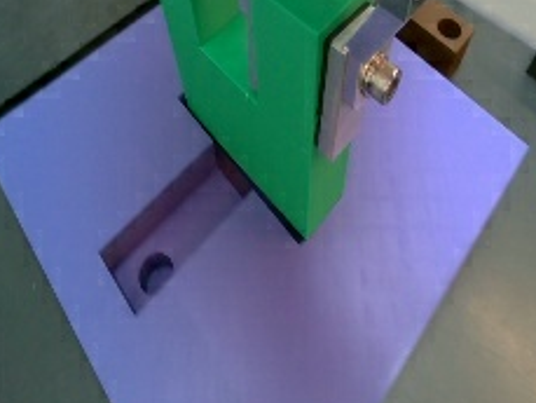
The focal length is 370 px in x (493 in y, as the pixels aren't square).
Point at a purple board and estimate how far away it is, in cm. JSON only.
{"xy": [265, 352], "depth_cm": 16.5}
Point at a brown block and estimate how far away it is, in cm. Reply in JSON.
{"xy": [441, 36], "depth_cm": 28.6}
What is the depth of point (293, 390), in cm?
15.9
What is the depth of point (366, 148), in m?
0.212
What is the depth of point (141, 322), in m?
0.170
